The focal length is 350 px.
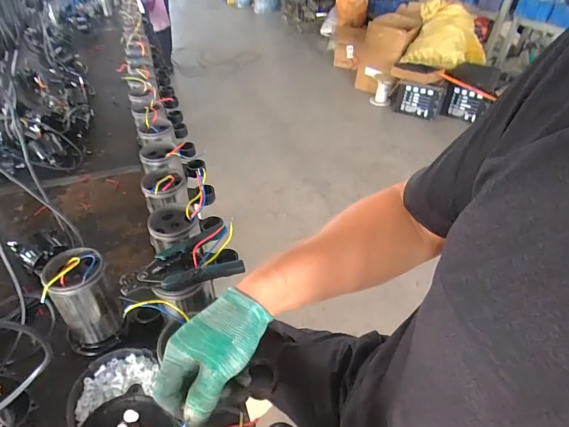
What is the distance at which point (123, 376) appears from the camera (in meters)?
0.55

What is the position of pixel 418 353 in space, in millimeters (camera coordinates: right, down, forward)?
(105, 111, 284)

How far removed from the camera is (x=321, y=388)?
0.56 metres

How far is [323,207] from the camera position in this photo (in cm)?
222.6

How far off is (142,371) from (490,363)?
1.701 feet

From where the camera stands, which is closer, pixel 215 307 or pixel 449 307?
pixel 449 307

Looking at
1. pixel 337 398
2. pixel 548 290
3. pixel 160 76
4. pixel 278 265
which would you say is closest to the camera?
pixel 548 290

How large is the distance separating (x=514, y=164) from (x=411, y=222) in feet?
0.58

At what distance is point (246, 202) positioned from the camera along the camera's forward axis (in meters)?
2.12

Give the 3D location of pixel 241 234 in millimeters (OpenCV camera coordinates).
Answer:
(-242, 117, 1896)

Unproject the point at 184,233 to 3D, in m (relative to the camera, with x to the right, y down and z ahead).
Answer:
(-0.179, 0.035, 0.604)

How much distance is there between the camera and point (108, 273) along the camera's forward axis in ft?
2.42

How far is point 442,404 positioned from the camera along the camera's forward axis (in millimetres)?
260

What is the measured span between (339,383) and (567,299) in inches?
17.30

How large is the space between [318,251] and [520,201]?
8.01 inches

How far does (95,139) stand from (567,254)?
4.183 feet

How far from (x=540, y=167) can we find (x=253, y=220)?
1847 millimetres

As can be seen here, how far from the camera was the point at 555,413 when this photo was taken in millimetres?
188

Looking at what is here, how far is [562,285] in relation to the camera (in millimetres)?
190

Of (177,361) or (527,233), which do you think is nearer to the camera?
(527,233)

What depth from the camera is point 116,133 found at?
1215mm

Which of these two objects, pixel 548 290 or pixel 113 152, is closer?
pixel 548 290

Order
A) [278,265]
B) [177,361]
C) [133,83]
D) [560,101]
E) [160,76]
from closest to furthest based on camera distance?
[560,101] → [177,361] → [278,265] → [133,83] → [160,76]
